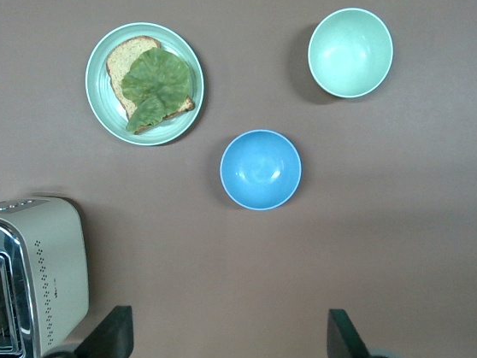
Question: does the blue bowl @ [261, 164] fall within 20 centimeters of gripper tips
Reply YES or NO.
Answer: NO

